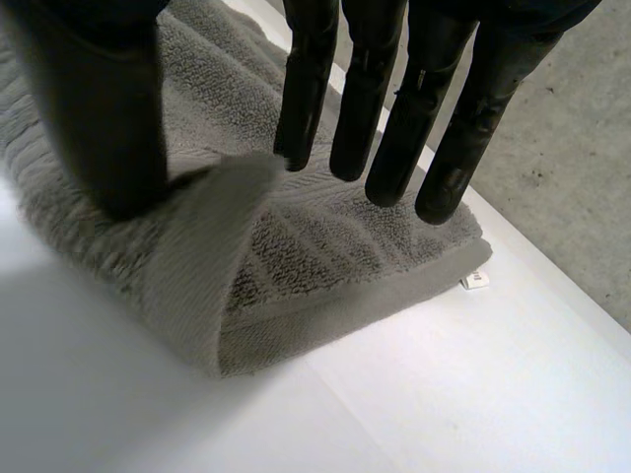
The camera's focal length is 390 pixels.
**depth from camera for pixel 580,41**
approx. 50.9 cm

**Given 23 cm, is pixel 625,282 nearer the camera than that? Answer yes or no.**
no

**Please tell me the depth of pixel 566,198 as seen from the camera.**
approx. 55.2 cm

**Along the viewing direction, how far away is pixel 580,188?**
approx. 54.2 cm

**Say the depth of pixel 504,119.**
approx. 57.1 cm

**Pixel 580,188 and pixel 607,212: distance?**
approx. 4.7 cm

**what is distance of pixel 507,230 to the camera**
approx. 54.8 cm

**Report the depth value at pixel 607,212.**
approx. 53.1 cm

